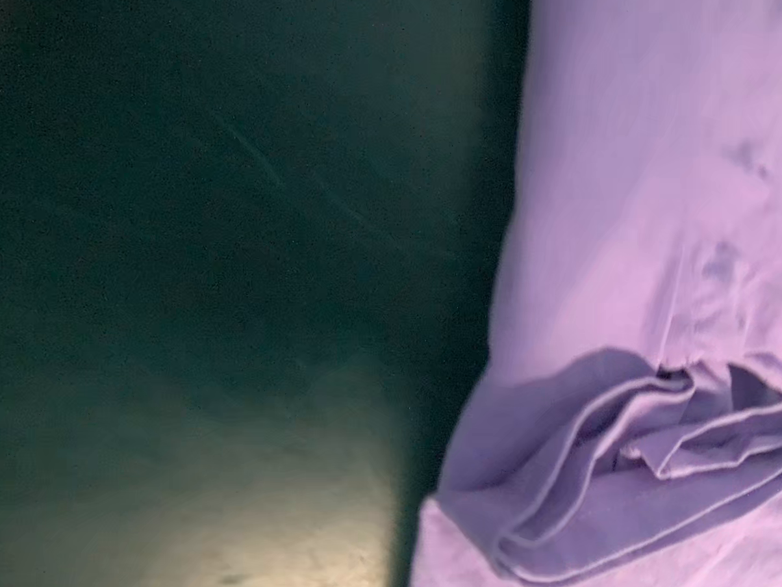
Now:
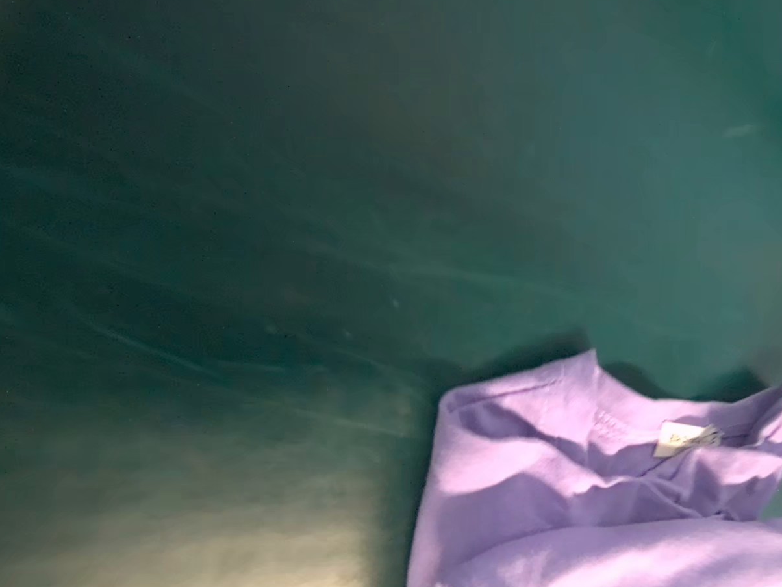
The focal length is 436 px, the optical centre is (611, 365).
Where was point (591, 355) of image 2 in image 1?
moved
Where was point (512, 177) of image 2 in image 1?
hidden
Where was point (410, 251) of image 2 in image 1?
hidden
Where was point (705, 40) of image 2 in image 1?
out of view
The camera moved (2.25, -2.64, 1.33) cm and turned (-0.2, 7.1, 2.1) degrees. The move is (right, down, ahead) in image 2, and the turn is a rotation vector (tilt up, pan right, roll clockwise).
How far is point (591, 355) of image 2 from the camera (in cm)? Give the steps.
Same point in image 1: it moved, so can't triangulate
Estimated depth ≈ 15.3 cm
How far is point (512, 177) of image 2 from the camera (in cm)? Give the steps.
Same point in image 1: hidden, so can't triangulate
Estimated depth ≈ 12.7 cm
